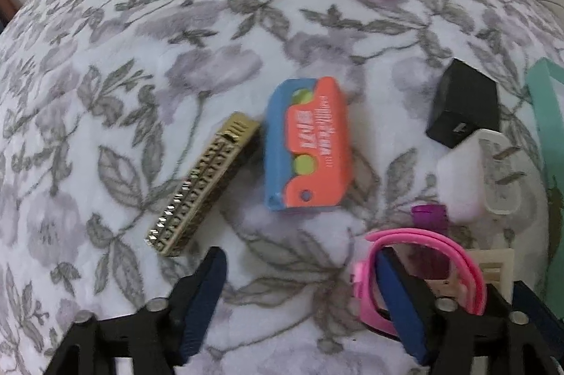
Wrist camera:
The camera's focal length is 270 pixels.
the orange-and-blue box real width - 1.7 in
distance camera to the gold patterned bar - 4.9 in
the orange-and-blue box distance from viewpoint - 5.0 in
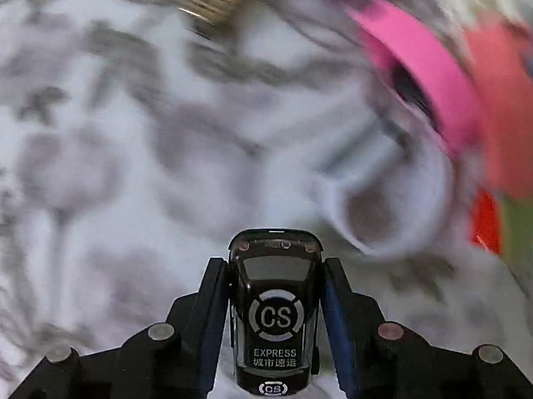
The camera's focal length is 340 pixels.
the black toy car real width - 1.1 in
distance camera to the floral cloth - 5.6 in
the black toy car distance from viewpoint - 3.9 in
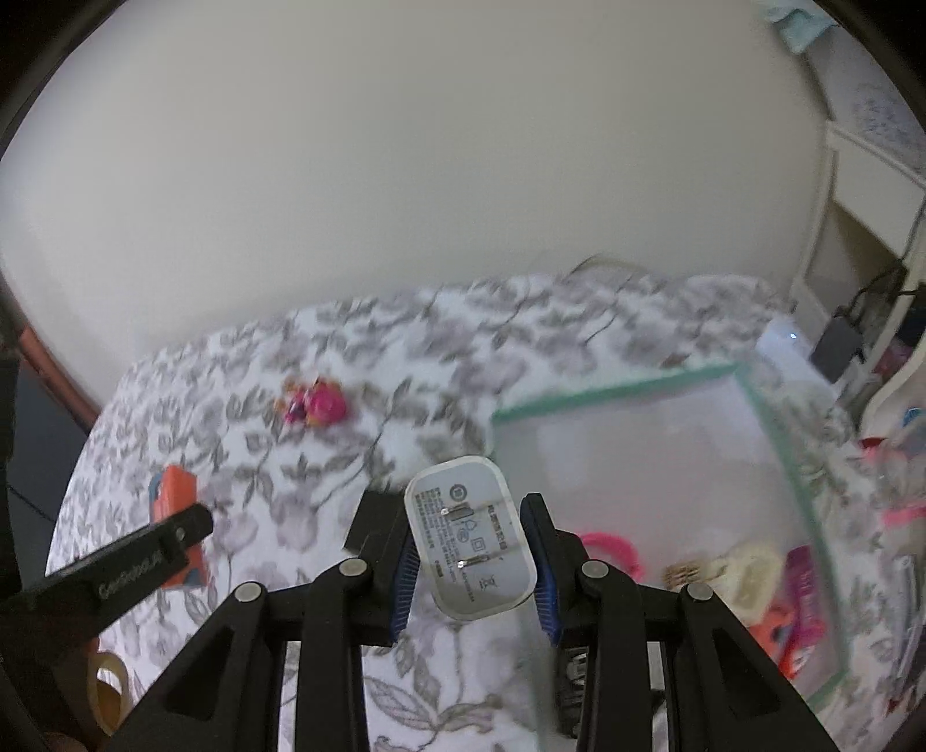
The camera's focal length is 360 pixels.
the white plug charger real width - 1.1 in
distance camera to the white plug charger - 3.4 in
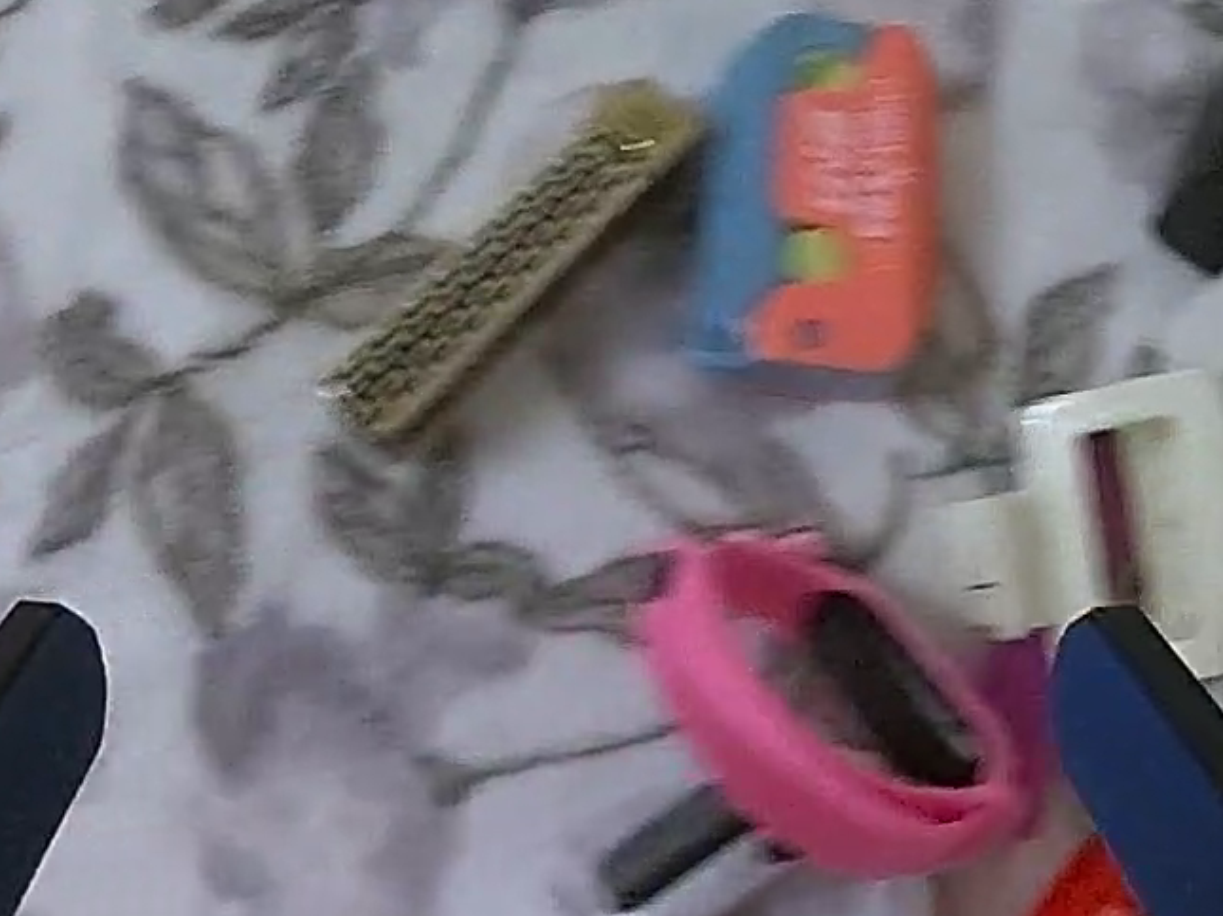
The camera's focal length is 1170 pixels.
the orange-and-blue card pack real width - 1.7 in
distance camera to the woven tan bar - 7.9 in
